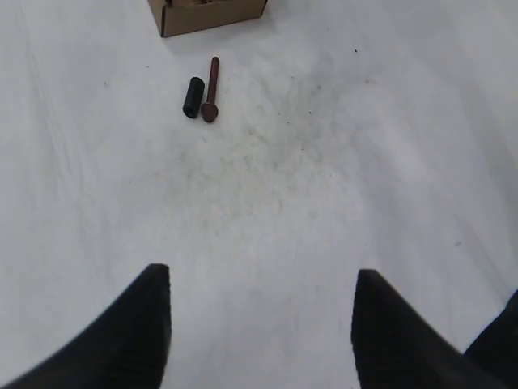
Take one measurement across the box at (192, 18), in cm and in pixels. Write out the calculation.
True size: about 12.3 cm
Edge pixels: (154, 18), (256, 18)
Size in pixels = 256 - 154 = 102 px
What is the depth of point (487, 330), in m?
0.38
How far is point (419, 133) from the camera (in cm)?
48.7
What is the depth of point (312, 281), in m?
0.38
